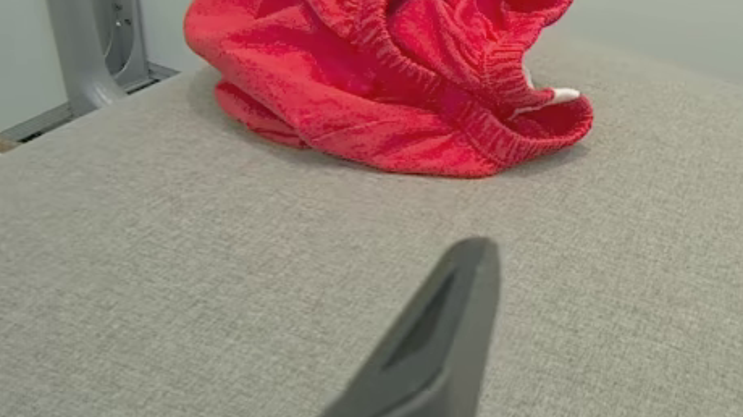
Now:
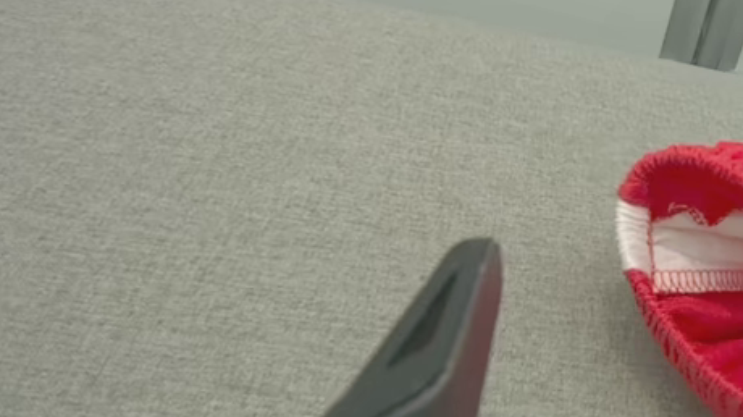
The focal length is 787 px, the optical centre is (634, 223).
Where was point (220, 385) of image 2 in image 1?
[727, 312]
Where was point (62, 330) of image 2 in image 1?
[629, 261]
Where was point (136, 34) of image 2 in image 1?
[621, 92]
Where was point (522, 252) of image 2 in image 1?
out of view
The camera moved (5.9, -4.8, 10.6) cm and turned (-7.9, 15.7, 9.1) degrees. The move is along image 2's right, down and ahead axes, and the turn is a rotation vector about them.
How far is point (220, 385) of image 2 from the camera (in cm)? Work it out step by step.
Match in image 1: (727, 312)
Lens distortion: small
Corrected for the turn = (727, 312) rotated by (7.9, -15.7, -9.1) degrees = (515, 204)
Parallax in x = 515 - 220 = 295 px
Pixels from centre = 515 - 634 = -119 px
Depth = (focal length × move right - pixels from centre × move ahead) / parallax = (787 × 5.9 - (-119) × 10.6) / 295 = (4643.3 - (-1261.4)) / 295 = 5904.7 / 295 = 20.0 cm
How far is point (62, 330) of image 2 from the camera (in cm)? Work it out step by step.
Match in image 1: (629, 261)
Lens distortion: too large to triangulate
Depth by eye ≈ 19.9 cm
